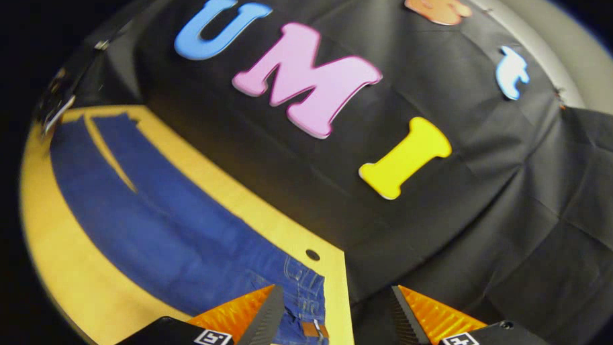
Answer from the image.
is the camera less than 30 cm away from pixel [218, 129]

no

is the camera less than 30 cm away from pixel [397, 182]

no

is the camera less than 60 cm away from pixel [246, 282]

yes

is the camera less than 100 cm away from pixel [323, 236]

yes

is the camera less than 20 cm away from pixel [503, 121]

no

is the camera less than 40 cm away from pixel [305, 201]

no

